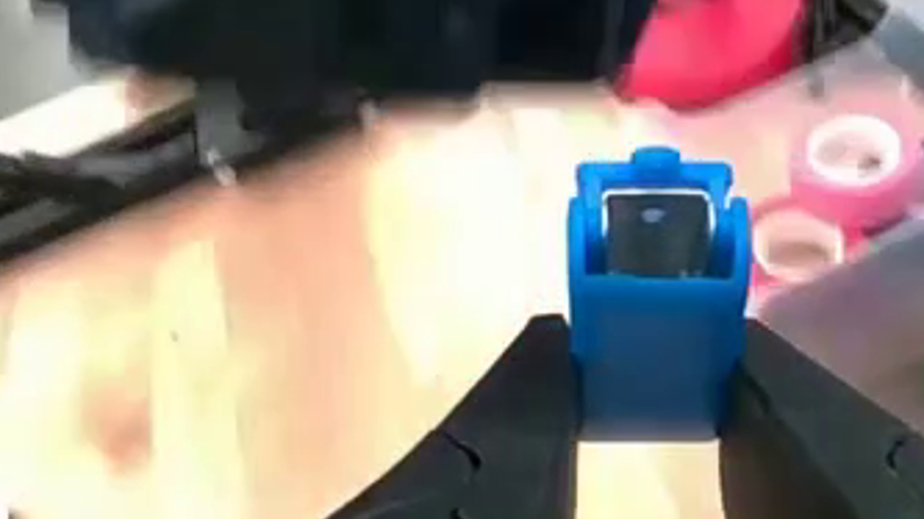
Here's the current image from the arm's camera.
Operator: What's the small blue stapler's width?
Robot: 1.8 cm.
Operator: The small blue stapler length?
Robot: 3.1 cm.
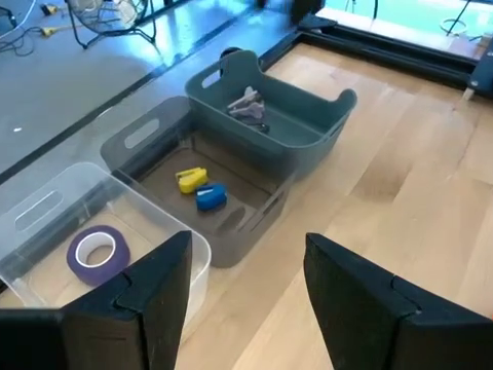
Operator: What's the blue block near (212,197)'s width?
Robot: 4.0 cm.
